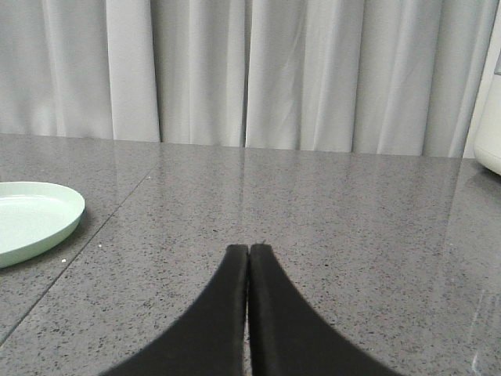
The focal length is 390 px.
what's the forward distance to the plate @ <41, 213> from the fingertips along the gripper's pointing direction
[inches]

12.1 inches.

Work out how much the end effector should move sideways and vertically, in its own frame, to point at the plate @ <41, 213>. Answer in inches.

Left: 9.4 inches; down: 5.2 inches.

